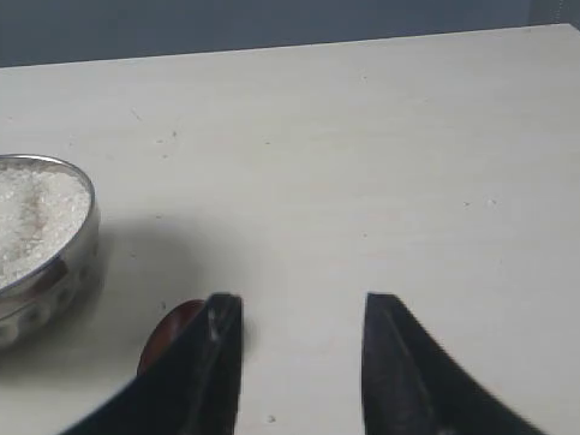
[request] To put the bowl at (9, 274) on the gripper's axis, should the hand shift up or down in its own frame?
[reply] It's down in the gripper's frame.
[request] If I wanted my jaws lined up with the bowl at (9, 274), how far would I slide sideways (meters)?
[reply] It's 0.151m left.
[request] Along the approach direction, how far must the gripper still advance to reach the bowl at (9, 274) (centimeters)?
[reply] 16.9cm along the approach axis.
